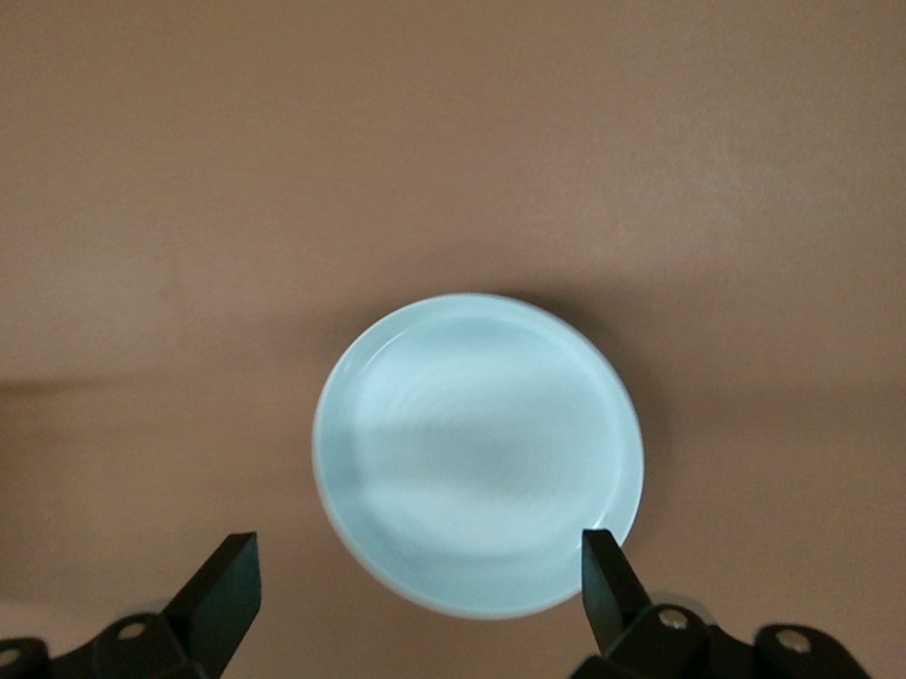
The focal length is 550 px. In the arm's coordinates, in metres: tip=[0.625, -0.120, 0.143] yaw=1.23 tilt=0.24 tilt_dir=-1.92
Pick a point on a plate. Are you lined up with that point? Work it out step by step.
Plate: at (479, 439)
Going straight down, the gripper lands at: (501, 414)
Offset right in the picture ≈ -0.013 m
Offset up in the picture ≈ -0.015 m
Picture right, in the arm's axes = (cos(yaw), sin(yaw)) = (cos(1.23), sin(1.23)) = (0.334, 0.942)
Picture up, in the arm's axes = (-sin(yaw), cos(yaw)) = (-0.942, 0.334)
Move = offset right × picture right + offset up × picture up = -0.013 × (0.334, 0.942) + (-0.015) × (-0.942, 0.334) = (0.010, -0.017) m
New position = tip + move = (0.625, -0.120) + (0.010, -0.017) = (0.635, -0.137) m
Length of the move = √(0.010² + (-0.017)²) = 0.01972 m
Lined up (within 0.02 m)? 0.01972 < 0.02, so yes
